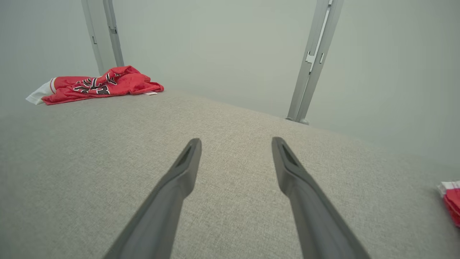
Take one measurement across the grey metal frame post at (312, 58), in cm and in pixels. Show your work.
True size ≈ 7.6 cm
Edge pixels: (303, 56), (324, 62)
Size in the image = sqrt((324 - 303)^2 + (62 - 56)^2) = 22 px
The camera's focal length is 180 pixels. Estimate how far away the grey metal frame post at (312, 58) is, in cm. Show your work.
Distance = focal length * true size / size in the image = 180 * 7.6 / 22 = 62.2 cm
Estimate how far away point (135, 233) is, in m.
0.055
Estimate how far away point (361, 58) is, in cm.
58.1
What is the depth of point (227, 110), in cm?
46.0
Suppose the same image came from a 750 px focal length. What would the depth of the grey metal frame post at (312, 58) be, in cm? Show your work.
Distance = focal length * true size / size in the image = 750 * 7.6 / 22 = 259.1 cm
